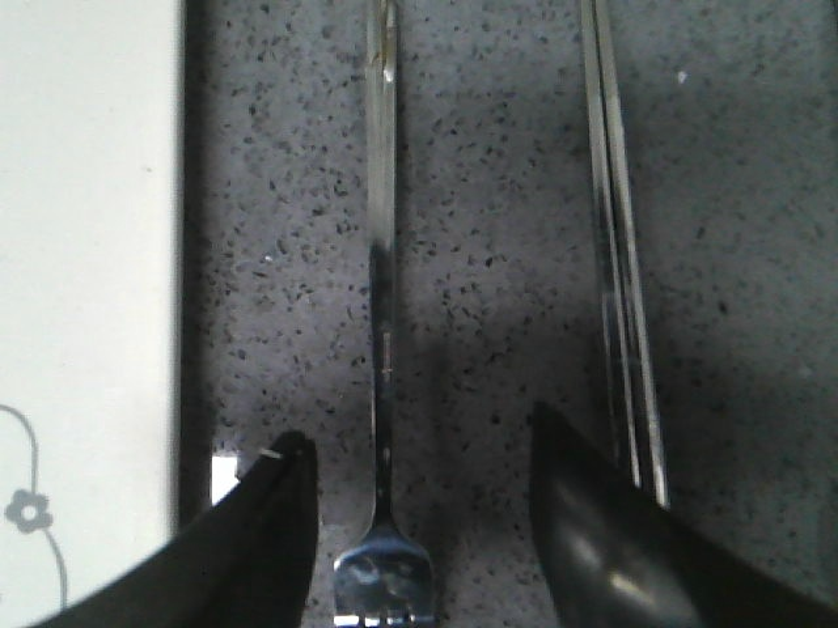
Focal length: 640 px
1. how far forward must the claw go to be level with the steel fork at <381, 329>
around 6cm
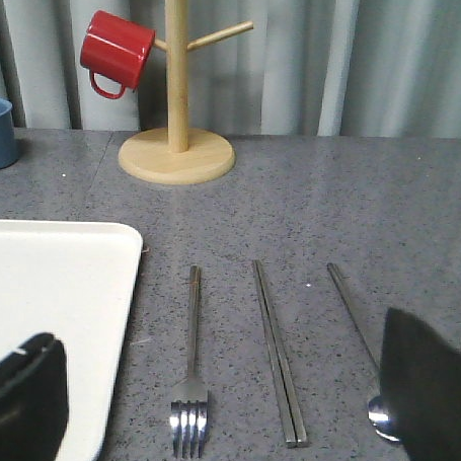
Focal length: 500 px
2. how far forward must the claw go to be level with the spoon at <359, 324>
around 25cm
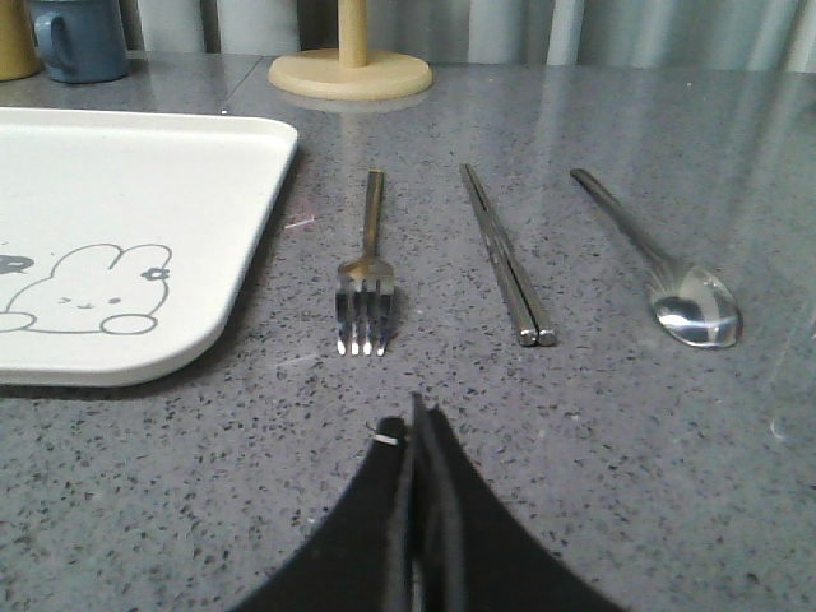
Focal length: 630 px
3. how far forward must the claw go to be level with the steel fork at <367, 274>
around 16cm
